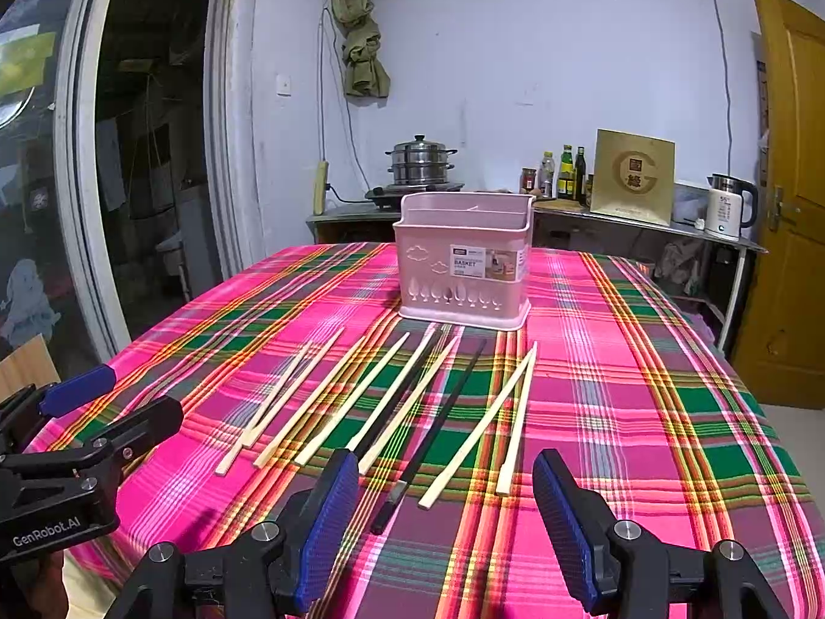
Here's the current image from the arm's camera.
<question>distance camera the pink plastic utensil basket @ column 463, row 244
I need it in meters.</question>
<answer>approximately 0.367 m</answer>
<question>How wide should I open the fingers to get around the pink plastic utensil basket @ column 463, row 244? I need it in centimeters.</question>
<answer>approximately 14.1 cm</answer>
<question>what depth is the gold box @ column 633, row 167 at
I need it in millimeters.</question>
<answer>approximately 1009 mm</answer>
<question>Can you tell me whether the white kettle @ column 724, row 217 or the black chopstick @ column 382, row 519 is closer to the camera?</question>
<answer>the black chopstick</answer>
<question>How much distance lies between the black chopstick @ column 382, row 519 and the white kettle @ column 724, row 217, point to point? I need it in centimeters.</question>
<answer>approximately 140.9 cm</answer>
